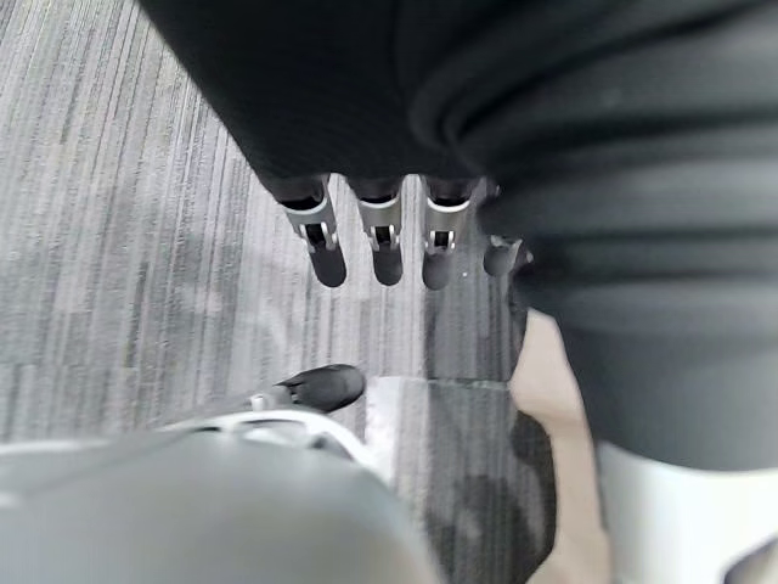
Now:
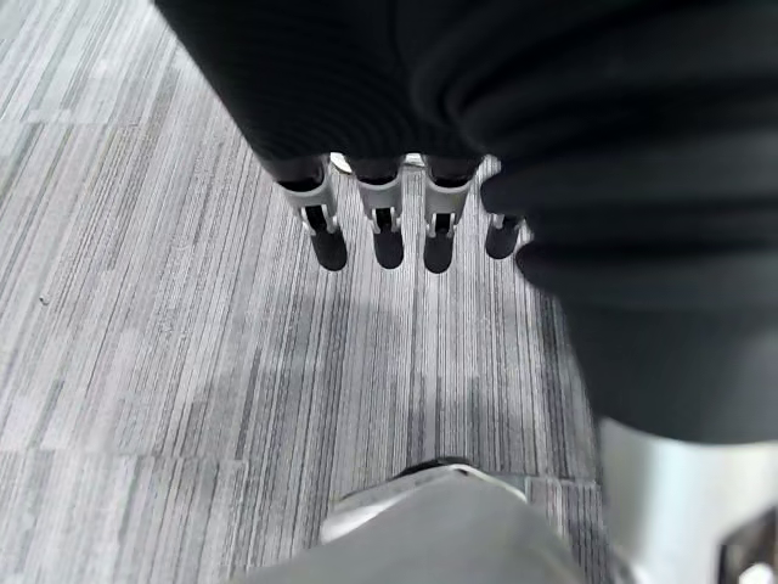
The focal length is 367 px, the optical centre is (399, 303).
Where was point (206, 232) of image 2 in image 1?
[77, 128]
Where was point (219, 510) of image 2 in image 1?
[112, 412]
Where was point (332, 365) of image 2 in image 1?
[229, 281]
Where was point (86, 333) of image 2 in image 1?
out of view
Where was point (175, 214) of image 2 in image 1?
[38, 103]
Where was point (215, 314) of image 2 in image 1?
[94, 222]
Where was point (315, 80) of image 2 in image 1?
on the gripper
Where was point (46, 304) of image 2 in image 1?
out of view
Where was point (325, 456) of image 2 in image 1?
[221, 365]
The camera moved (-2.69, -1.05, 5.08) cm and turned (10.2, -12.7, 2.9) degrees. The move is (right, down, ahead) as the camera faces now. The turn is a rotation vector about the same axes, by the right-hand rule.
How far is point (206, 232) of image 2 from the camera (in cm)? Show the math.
Same point in image 1: (77, 128)
Lens distortion: small
Without the rotation = (77, 128) rotated by (-10.2, 12.7, -2.9) degrees = (207, 232)
Parallax in x = 207 - 206 = 1 px, too small to triangulate
Depth by eye ≈ 57.2 cm
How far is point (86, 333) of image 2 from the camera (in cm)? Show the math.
Same point in image 1: out of view, so can't triangulate
Depth by eye ≈ 52.1 cm
